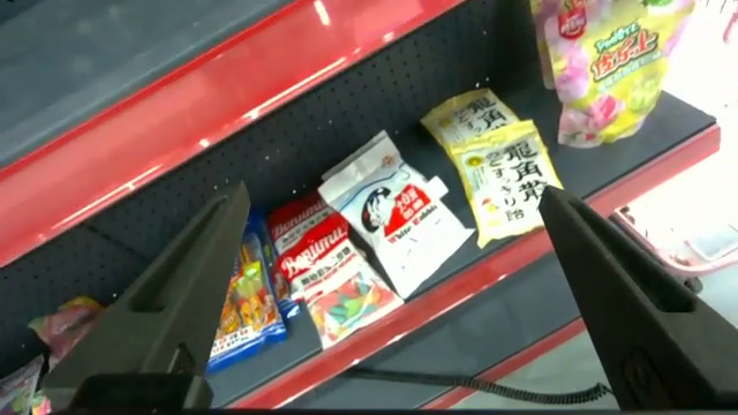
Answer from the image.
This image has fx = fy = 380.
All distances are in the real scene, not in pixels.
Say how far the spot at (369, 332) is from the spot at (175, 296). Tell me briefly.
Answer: It comes to 464mm.
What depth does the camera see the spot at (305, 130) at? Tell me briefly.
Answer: The depth is 609mm.
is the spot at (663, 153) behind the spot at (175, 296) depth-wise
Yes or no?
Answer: Yes.
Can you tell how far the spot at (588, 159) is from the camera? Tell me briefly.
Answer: It's about 554mm away.
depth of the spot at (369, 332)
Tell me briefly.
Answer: Maybe 521mm.
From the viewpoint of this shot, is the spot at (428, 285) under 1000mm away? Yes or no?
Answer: Yes.
